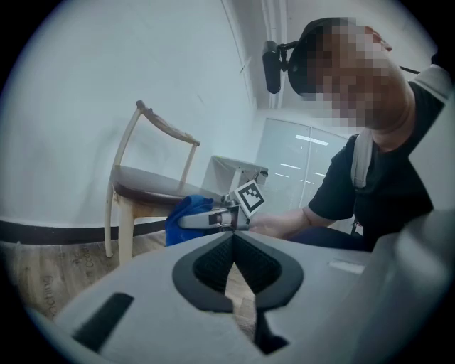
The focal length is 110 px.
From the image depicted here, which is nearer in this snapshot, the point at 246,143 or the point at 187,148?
the point at 187,148

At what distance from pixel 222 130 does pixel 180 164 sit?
701 millimetres

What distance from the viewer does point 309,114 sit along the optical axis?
1969 millimetres

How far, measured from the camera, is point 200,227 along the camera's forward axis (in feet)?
0.631

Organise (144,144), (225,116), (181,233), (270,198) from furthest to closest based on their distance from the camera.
(270,198) > (225,116) > (144,144) > (181,233)

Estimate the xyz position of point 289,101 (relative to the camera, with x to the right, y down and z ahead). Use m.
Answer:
(1.506, -2.009, 2.146)

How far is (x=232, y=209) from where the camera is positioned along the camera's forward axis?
218 millimetres

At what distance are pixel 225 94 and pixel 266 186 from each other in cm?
168.3

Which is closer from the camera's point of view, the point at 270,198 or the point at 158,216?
the point at 158,216

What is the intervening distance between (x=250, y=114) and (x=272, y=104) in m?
0.833

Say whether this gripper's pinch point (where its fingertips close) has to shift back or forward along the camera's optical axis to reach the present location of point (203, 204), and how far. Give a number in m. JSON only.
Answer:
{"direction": "forward", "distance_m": 0.114}

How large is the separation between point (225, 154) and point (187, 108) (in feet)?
2.703

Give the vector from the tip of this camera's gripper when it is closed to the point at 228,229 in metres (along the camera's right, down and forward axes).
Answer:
(-0.010, 0.048, 0.105)

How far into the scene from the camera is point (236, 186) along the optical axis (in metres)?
1.147

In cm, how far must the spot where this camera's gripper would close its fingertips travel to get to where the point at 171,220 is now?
14.7

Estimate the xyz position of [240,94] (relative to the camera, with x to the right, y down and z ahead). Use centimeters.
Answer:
(16.9, -130.0, 135.4)

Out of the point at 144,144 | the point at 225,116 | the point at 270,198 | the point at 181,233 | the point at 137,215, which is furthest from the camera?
the point at 270,198

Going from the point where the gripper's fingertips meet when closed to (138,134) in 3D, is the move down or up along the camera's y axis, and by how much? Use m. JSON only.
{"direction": "up", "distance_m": 0.293}

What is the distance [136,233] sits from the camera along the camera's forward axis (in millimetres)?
505

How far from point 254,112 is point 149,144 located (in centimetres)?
235.3

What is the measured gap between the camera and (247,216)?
211 millimetres

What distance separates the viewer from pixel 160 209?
191 millimetres

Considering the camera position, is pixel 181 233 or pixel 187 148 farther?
pixel 187 148

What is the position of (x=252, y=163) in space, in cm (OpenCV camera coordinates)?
(22.5, -16.7, 101.3)

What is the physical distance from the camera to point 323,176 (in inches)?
68.62

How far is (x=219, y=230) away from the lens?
0.210 meters

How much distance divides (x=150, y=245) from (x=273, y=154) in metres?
2.327
